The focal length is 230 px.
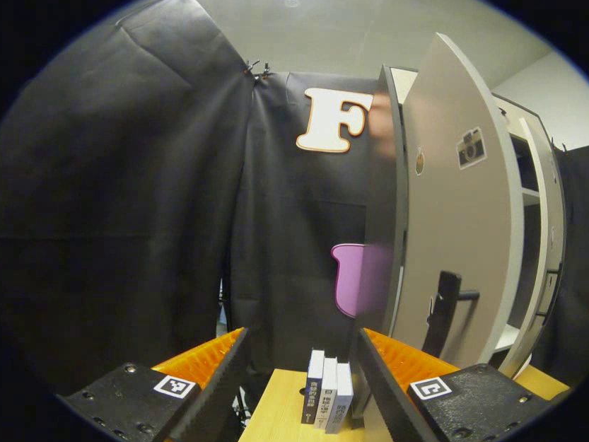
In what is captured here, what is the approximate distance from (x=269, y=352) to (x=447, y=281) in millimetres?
744

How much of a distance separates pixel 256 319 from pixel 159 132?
648 mm

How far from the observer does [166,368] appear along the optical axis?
7.5 centimetres

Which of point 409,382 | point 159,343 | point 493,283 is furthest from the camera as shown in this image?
point 159,343

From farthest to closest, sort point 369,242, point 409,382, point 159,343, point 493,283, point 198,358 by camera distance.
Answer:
point 369,242
point 159,343
point 493,283
point 198,358
point 409,382

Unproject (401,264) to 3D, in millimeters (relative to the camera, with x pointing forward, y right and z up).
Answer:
(345, 182, -82)

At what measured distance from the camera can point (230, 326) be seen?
0.642 m

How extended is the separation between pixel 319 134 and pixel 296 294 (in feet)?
1.974

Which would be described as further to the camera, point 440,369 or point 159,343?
point 159,343

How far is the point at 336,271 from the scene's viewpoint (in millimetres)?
699

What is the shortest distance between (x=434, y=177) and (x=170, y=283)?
0.500 metres

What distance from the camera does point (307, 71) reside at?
74.7 cm

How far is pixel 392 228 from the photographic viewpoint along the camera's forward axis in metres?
0.362

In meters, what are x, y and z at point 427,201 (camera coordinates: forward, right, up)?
(0.271, 0.181, 0.032)

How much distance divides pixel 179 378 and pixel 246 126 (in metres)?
0.772

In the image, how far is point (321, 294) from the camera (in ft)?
2.281

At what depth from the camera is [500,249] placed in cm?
11.4

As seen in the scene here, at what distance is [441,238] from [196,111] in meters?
0.556

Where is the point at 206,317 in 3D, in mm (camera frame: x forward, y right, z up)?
(518, -237, -285)

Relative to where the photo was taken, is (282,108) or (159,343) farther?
(282,108)

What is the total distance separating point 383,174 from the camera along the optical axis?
45.4cm

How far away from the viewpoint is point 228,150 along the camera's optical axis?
0.609 meters

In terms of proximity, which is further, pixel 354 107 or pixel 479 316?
pixel 354 107
